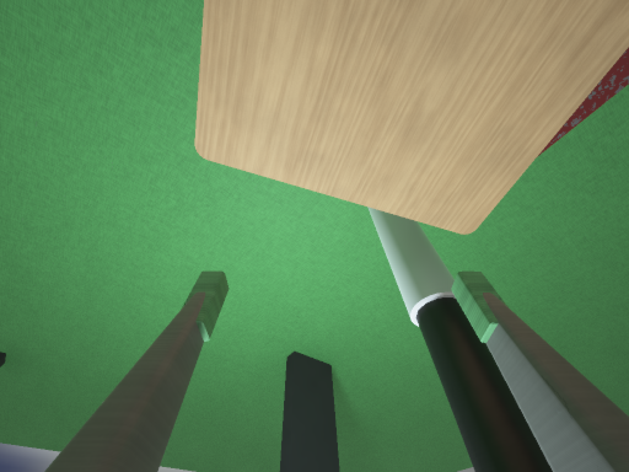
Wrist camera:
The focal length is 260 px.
How far is the spot at (506, 181) from the spot at (227, 361) in centimeters?
Answer:
About 193.8cm.
What is the distance between the camera and the spot at (161, 230) in centimeters?
Answer:
The camera is 114.6cm from the spot at (161, 230).
How far back from the lens is the spot at (57, 304) in centimeters?
Answer:
The camera is 140.7cm from the spot at (57, 304).
What's the camera's distance to the spot at (600, 188) in centimeters?
Answer:
I'd estimate 108.3cm.
The spot at (101, 46) to the spot at (57, 304), how far in centimeters?
Answer:
Close to 135.9cm.
How far does the spot at (227, 361) lie from the point of view of this shot in centimeters?
Answer:
It's 179.4cm away.
How distant is the spot at (616, 23) from the spot at (600, 188) in centimeters?
Answer:
~126.9cm
